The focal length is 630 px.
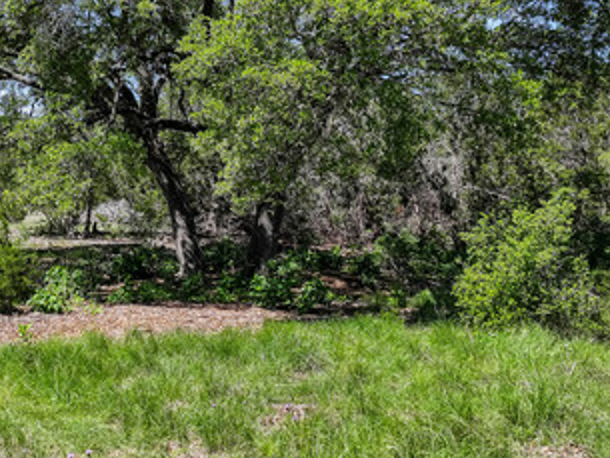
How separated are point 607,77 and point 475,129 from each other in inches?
180

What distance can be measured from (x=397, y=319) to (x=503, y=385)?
4.29 meters

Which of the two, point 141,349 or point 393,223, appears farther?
point 393,223

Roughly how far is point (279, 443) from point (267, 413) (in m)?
0.70

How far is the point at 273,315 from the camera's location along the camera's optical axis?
11.9 meters

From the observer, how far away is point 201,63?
406 inches

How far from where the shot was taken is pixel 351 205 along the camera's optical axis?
1890 centimetres

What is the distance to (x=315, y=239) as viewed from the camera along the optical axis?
2086cm

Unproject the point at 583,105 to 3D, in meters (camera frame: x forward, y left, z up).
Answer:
(16.65, -6.59, 3.05)

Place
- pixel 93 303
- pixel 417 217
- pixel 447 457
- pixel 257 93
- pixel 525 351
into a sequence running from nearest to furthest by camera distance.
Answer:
pixel 447 457 < pixel 525 351 < pixel 257 93 < pixel 93 303 < pixel 417 217

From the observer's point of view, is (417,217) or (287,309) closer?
(287,309)

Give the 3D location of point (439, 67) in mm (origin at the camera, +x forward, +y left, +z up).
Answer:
(10397, -2059, 2574)

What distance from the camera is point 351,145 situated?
1155 cm

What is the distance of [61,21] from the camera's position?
11197 mm

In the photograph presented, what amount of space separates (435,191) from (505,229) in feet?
28.7

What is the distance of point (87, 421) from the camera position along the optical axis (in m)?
5.35

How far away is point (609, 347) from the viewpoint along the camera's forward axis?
782 cm

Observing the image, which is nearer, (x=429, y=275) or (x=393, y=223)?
(x=429, y=275)

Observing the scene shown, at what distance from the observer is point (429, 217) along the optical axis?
18.9 metres

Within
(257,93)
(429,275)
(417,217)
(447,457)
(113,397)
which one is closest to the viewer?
(447,457)

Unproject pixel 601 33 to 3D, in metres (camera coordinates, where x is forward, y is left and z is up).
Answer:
(14.26, -6.03, 4.12)

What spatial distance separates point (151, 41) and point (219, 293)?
557 cm

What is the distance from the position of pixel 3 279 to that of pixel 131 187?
714 centimetres
